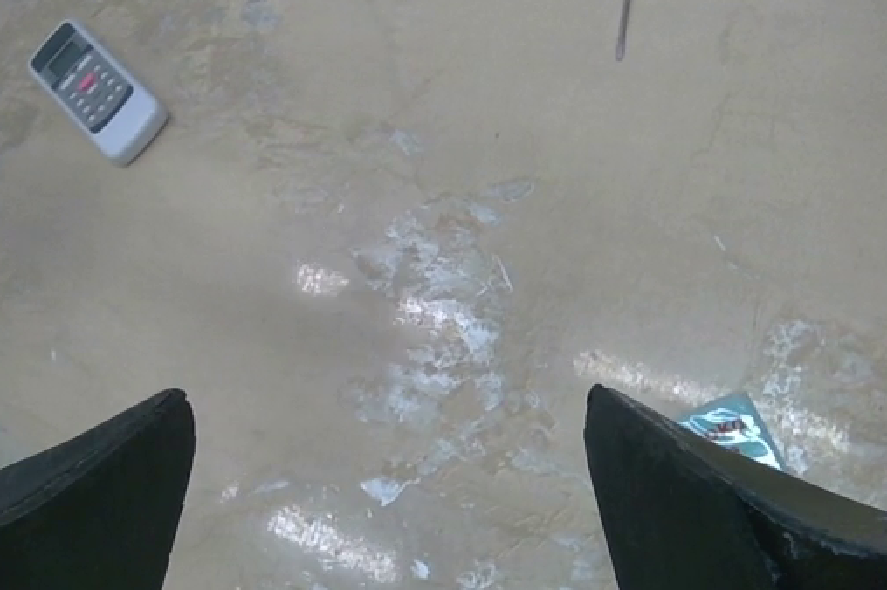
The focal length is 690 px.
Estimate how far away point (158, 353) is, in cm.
45.2
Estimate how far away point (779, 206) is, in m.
0.357
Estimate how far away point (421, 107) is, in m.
0.432
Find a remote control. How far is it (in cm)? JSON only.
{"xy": [93, 88], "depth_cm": 49.5}
